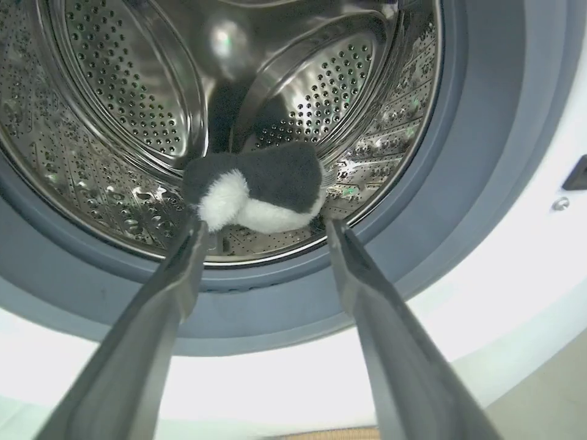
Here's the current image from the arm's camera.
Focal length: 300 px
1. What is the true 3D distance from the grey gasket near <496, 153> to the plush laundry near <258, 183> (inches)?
approximately 11.7in
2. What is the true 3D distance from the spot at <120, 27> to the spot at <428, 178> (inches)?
approximately 17.7in
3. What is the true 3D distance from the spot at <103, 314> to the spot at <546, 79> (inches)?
approximately 11.3in
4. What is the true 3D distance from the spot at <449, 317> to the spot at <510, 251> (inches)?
approximately 2.9in
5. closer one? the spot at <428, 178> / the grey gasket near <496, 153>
the grey gasket near <496, 153>
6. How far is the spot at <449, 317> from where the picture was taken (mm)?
approximately 244mm
